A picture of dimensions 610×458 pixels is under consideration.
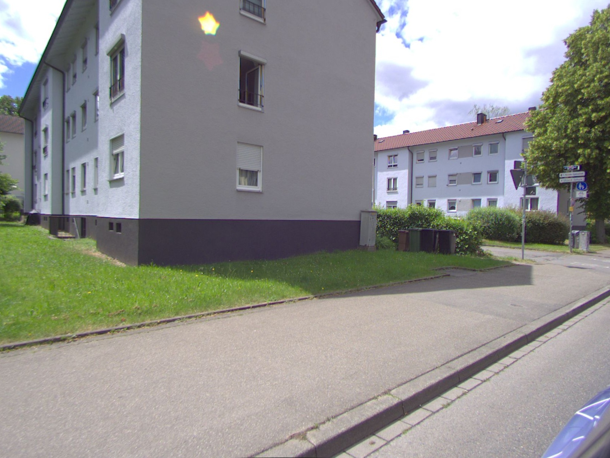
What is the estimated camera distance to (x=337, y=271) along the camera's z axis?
8867 mm

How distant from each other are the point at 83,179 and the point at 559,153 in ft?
98.2

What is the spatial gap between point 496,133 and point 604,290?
104ft

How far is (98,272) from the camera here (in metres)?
7.71

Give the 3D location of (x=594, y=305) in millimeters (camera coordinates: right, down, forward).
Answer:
(5470, 1394, 7510)

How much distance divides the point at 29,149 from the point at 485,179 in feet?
134

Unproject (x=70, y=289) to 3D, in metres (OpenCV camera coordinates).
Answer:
(-3.89, 0.96, 6.09)

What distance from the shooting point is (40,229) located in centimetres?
1942

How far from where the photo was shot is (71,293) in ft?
19.0

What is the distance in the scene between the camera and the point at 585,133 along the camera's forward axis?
2616cm

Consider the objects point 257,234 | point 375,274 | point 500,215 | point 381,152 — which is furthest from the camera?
point 381,152

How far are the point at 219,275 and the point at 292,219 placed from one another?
5.20 meters

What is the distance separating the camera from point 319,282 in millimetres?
7259

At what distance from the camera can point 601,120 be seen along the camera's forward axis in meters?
27.6

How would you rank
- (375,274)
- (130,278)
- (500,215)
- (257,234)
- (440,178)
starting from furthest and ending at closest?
1. (440,178)
2. (500,215)
3. (257,234)
4. (375,274)
5. (130,278)

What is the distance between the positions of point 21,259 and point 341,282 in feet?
25.8

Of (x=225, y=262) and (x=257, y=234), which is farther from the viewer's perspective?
(x=257, y=234)

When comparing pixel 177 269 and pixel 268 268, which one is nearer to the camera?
pixel 177 269

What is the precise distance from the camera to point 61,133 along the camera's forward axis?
1992 cm

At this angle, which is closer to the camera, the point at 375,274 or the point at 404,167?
the point at 375,274

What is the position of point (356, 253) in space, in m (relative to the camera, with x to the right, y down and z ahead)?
(1.79, 0.82, 13.32)

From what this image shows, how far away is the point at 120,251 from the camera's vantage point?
10483 mm

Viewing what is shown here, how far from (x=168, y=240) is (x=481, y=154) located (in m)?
35.4
